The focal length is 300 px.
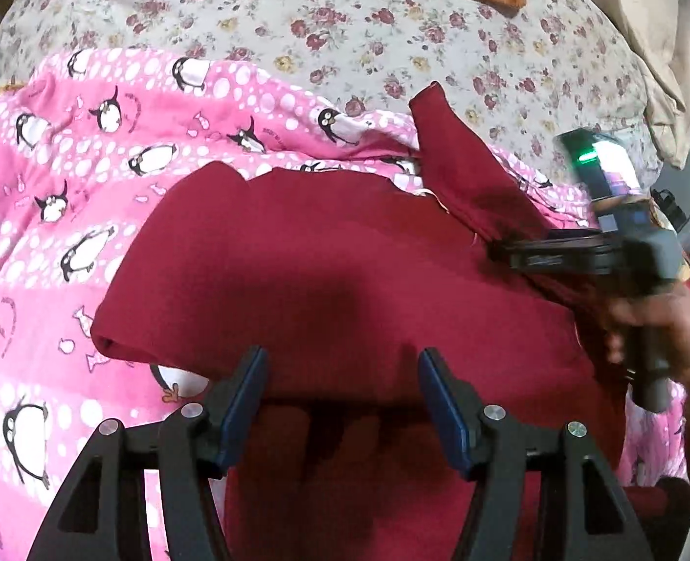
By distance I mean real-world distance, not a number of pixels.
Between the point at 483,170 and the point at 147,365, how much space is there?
14.16 inches

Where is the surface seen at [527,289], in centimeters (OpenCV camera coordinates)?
(15.9, 0.8, 22.9)

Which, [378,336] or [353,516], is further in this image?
[378,336]

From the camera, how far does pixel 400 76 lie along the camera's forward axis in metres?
0.317

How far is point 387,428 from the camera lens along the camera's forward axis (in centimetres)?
12.5

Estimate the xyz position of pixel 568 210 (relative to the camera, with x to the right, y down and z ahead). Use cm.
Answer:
(38.9, -12.1, 40.9)

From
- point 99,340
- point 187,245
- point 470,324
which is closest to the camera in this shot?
point 99,340

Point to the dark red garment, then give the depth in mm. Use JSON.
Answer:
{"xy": [325, 265], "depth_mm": 165}

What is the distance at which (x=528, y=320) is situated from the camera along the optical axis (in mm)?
193

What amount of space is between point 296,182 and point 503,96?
14.30 inches

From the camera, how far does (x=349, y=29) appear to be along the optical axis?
10.98 inches

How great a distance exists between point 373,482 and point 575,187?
1.829 ft

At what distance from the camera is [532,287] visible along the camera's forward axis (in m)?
0.234

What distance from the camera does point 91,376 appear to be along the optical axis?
0.113 metres

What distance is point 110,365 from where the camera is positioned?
122 mm

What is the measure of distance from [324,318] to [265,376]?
0.154 feet

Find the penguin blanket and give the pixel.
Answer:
(52, 196)

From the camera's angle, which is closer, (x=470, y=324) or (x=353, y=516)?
(x=353, y=516)

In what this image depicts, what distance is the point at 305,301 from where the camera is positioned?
149mm
